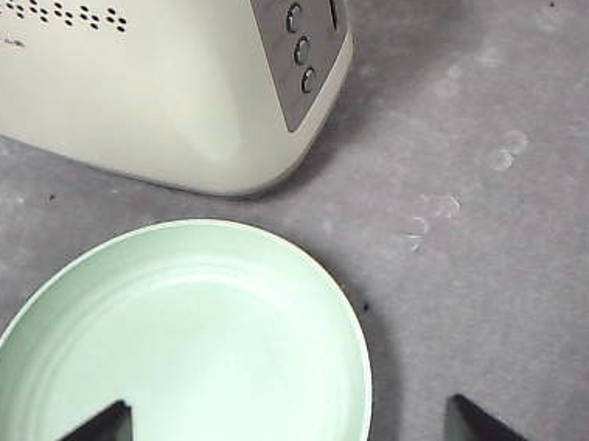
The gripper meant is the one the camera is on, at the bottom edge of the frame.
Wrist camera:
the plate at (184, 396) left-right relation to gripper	left
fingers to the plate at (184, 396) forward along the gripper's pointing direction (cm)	20.6
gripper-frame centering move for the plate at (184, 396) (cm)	left 5.4, down 12.8
